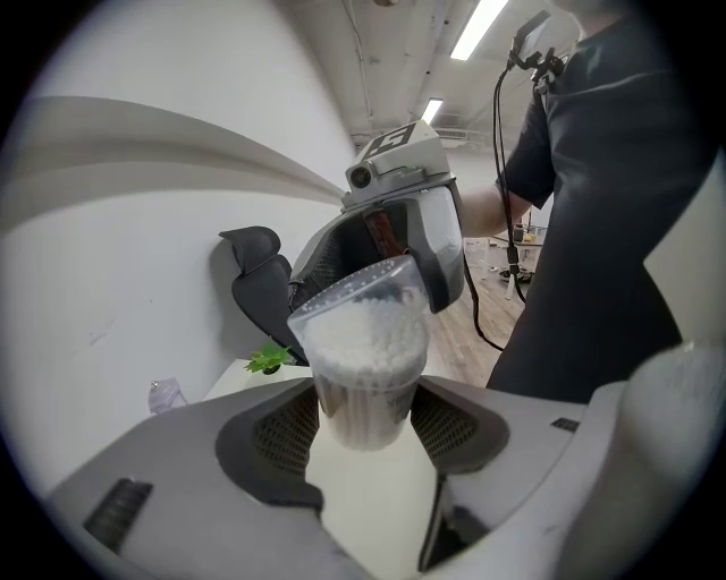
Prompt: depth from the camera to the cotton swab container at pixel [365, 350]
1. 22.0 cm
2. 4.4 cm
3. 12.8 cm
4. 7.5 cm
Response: 4

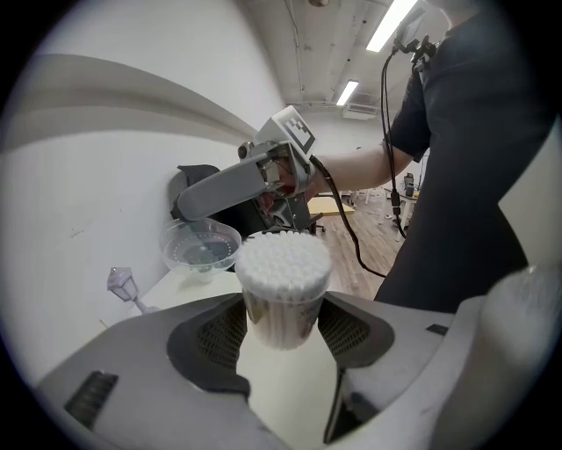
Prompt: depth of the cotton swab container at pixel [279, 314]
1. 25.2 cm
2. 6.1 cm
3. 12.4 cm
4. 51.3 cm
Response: 2

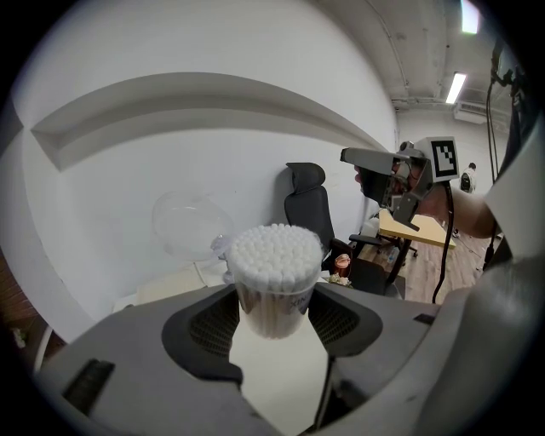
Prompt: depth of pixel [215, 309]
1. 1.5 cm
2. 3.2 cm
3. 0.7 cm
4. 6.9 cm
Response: 4

